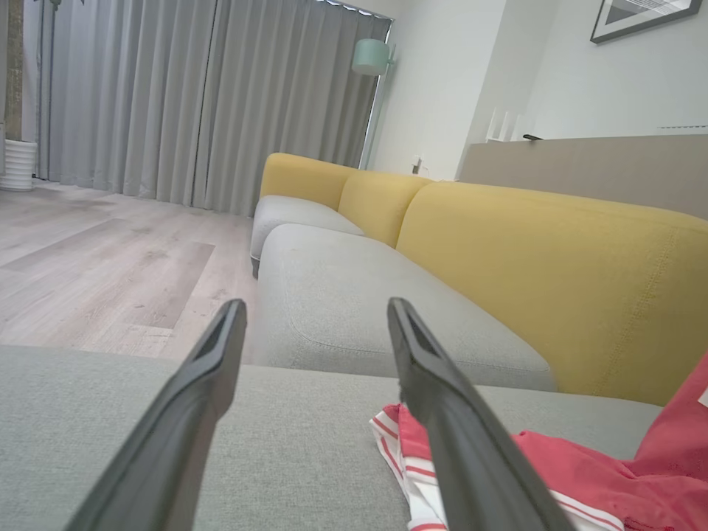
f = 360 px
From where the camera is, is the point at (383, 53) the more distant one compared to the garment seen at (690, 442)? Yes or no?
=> Yes
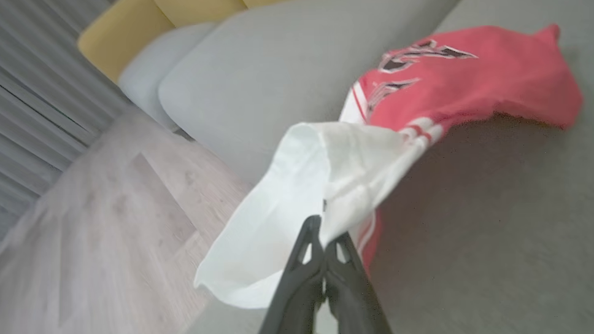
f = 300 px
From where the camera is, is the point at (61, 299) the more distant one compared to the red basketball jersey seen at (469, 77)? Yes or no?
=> Yes
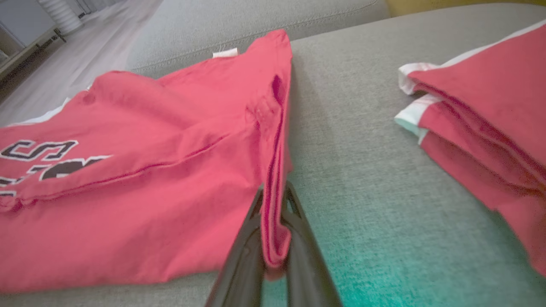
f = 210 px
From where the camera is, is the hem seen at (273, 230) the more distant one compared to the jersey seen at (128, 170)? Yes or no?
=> No
